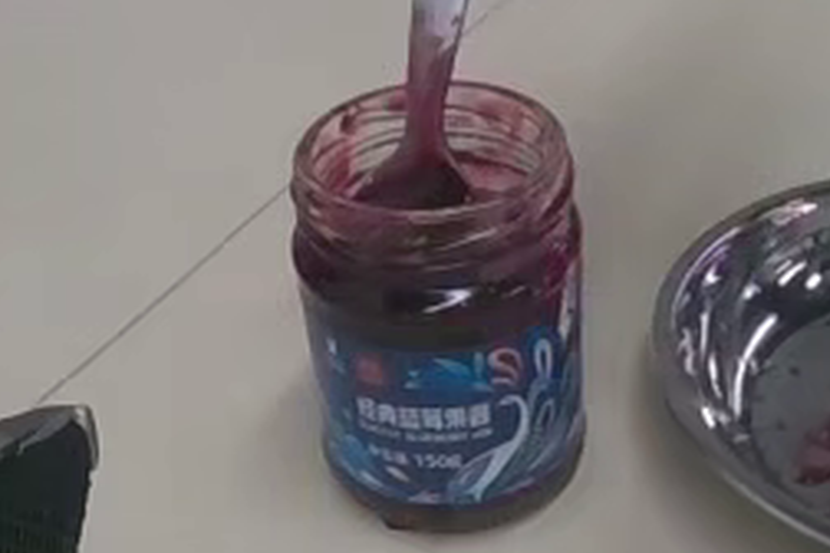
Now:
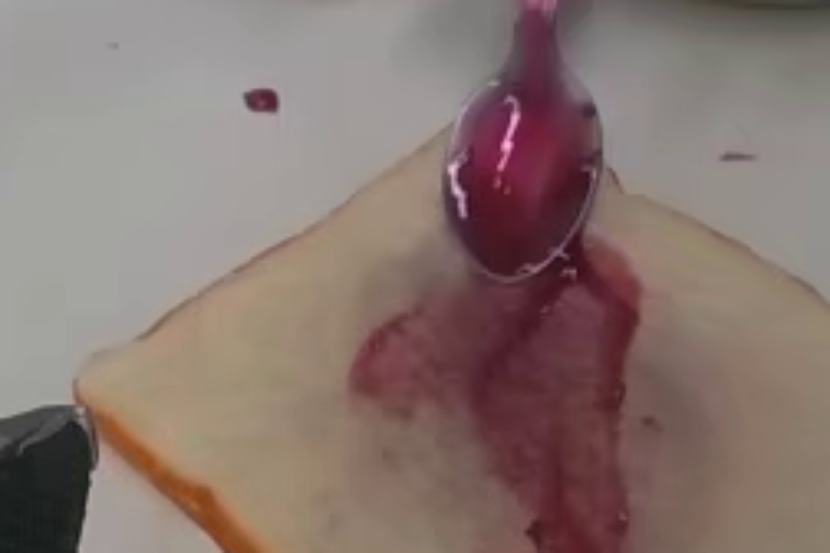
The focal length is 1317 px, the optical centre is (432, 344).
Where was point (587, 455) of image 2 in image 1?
out of view
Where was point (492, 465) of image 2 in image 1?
out of view
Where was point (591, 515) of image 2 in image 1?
out of view
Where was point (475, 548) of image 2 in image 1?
out of view
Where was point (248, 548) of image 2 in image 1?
out of view
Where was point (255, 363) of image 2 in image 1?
out of view
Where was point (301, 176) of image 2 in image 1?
out of view
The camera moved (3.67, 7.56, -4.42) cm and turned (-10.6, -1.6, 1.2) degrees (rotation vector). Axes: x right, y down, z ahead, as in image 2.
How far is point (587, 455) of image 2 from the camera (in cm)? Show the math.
Match in image 1: out of view, so can't triangulate
Depth by eye: about 20.6 cm
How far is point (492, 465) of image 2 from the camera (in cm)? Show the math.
Match in image 1: out of view, so can't triangulate
Depth by eye: about 20.7 cm
